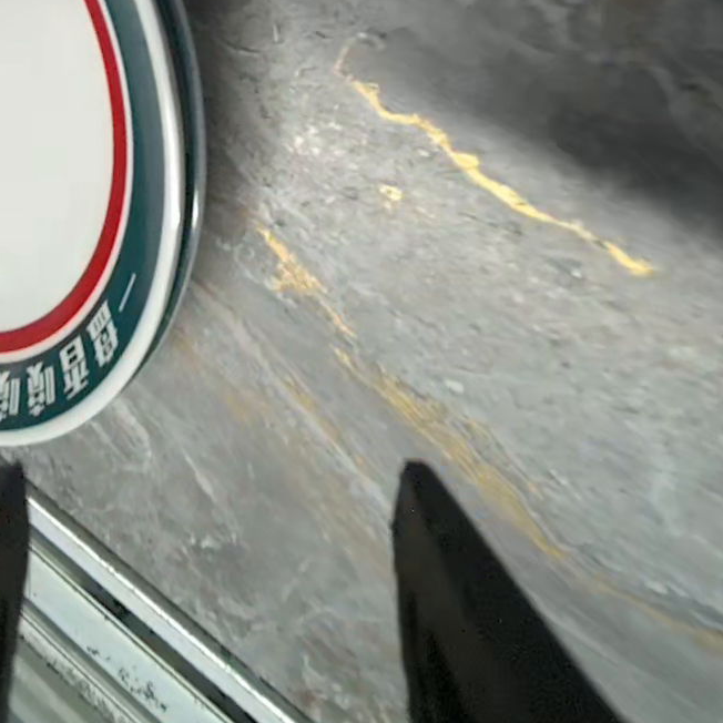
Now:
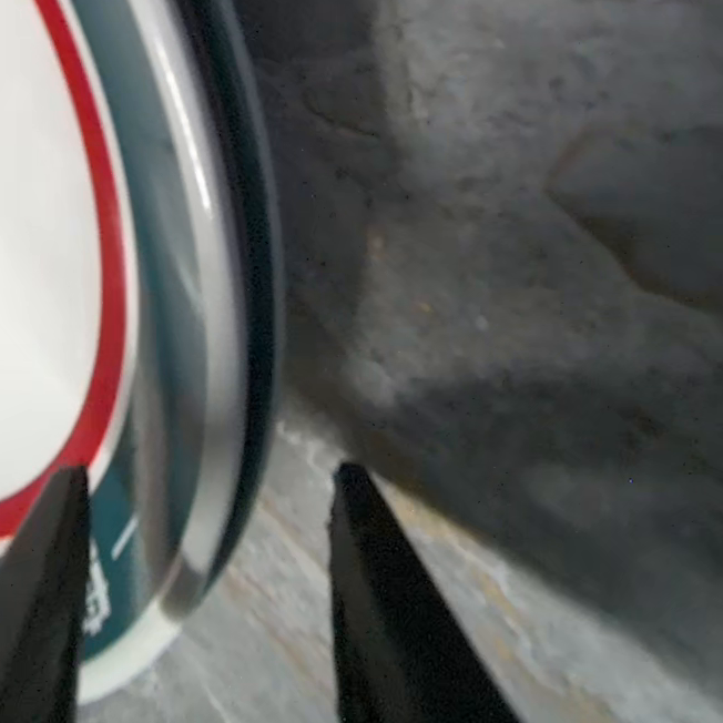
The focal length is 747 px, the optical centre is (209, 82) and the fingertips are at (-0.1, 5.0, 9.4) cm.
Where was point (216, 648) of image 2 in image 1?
[187, 414]
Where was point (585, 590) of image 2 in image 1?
[381, 305]
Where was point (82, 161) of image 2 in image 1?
[102, 75]
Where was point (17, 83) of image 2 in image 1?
[66, 37]
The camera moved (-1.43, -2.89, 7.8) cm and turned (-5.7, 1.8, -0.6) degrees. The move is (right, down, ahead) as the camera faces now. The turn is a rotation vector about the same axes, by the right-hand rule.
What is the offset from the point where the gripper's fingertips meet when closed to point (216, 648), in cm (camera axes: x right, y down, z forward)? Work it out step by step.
Match in image 1: (187, 414)
Lens distortion: small
Corrected for the turn = (187, 414) rotated by (5.7, -1.8, 0.6) degrees = (162, 329)
Disparity in y = 329 - 648 = -319 px
Pixels from centre = 329 - 82 = 247 px
Depth = (focal length * move down - pixels from centre * move ahead) / disparity = (747 * (-2.89) - 247 * 7.8) / (-319) = (-2158.83 - 1926.6) / (-319) = -4085.43 / (-319) = 12.8 cm
Right of the camera ≈ 0.1 cm
Down from the camera ≈ 9.1 cm
From the fingertips = (right, down, depth) - fingertips = (0.1, 9.1, 12.8) - (-0.1, 5.0, 9.4) = (0.2, 4.1, 3.4) cm
Between the fingers? no
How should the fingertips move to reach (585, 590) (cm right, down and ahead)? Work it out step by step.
Match in image 1: (381, 305)
Lens distortion: small
Corrected for the turn = (381, 305) rotated by (5.7, -1.8, 0.6) degrees = (351, 227)
Disparity in y = 227 - 590 = -363 px
Pixels from centre = 227 - 82 = 145 px
Depth = (focal length * move down - pixels from centre * move ahead) / disparity = (747 * (-2.89) - 145 * 7.8) / (-363) = (-2158.83 - 1131) / (-363) = -3289.83 / (-363) = 9.1 cm
Right of the camera ≈ 4.6 cm
Down from the camera ≈ 5.8 cm
From the fingertips = (right, down, depth) - fingertips = (4.6, 5.8, 9.1) - (-0.1, 5.0, 9.4) = (4.7, 0.8, -0.3) cm
Between the fingers? maybe
